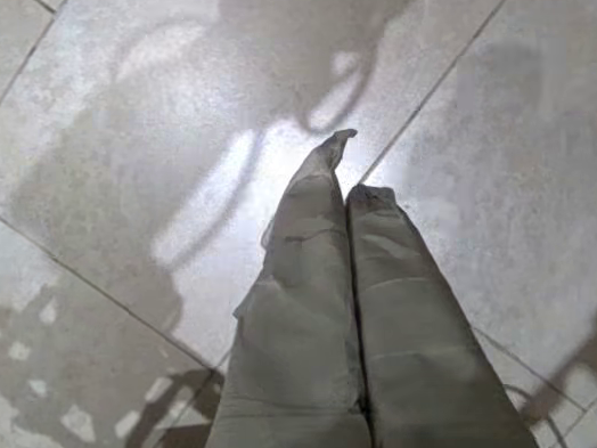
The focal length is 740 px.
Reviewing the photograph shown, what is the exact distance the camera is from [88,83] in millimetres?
757

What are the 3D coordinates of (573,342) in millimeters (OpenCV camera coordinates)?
(288, 125, 787)

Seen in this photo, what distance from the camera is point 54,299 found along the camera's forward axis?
801 mm

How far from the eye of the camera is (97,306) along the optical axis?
0.80 m

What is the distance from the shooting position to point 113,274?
2.614 feet

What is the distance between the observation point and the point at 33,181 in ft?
2.54

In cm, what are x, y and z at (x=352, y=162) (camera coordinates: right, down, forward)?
(5.4, -6.4, 77.0)

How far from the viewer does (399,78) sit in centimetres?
74.8

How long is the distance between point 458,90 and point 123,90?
1.110ft

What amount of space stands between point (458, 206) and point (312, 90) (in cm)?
19.0

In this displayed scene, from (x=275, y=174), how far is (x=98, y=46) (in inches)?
8.72

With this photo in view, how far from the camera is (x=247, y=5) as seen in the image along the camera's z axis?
2.430 feet

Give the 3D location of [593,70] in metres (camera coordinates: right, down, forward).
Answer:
(0.289, -0.152, 0.743)

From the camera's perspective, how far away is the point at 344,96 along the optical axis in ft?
2.47

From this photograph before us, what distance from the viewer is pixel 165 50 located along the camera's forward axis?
0.75 m

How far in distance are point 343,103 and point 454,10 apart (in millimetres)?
139

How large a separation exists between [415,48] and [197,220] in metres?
0.28

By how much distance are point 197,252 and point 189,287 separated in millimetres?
40
